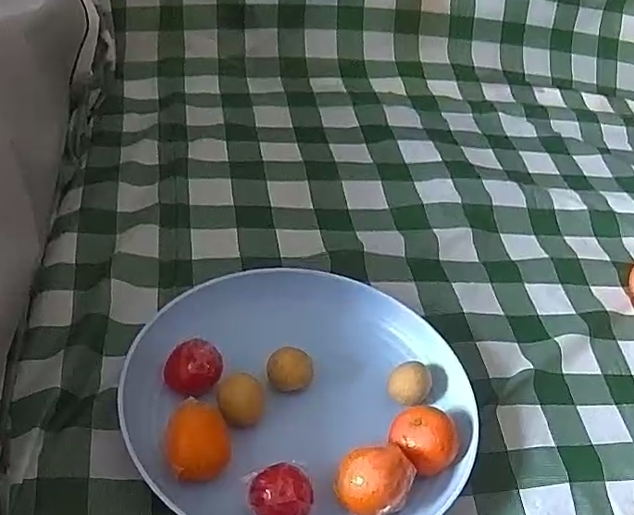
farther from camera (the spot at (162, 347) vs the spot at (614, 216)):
spot at (614, 216)
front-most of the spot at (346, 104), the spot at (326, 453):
spot at (326, 453)
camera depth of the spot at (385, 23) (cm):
70
